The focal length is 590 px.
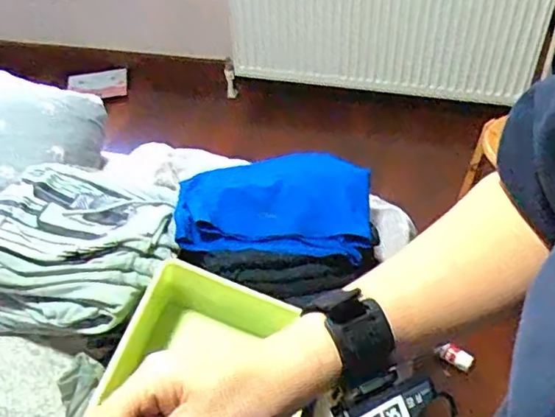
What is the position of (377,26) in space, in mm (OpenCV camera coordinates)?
(370, -676, 2175)

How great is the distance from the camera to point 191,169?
1.12 meters

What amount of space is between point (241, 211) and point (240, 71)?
1378 millimetres

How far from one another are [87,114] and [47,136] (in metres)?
0.09

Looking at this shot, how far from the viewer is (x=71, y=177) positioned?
915 mm

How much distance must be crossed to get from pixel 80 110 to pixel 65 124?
38mm

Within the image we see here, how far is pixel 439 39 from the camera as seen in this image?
2.11 m

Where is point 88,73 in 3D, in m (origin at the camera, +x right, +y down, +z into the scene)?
(-0.644, -0.461, 2.000)

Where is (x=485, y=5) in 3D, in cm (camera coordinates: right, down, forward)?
(69.2, -67.5, 195.0)

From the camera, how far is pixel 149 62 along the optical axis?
2162 millimetres

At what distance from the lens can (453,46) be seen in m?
2.10

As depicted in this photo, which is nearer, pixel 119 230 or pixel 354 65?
pixel 119 230

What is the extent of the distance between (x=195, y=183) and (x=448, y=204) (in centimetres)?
107.9

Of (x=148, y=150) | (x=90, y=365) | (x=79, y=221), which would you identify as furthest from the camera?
(x=148, y=150)

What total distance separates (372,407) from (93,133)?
2.936 ft

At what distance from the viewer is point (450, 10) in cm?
200.6

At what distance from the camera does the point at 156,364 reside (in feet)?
1.01

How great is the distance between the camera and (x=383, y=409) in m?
0.34

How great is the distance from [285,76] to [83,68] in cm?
69.3

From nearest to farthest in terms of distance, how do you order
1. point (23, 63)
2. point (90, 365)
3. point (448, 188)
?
point (90, 365) → point (448, 188) → point (23, 63)

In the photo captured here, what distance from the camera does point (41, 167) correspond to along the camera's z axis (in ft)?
3.00

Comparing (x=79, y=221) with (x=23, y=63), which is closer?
(x=79, y=221)

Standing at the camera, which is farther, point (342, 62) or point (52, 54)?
point (342, 62)
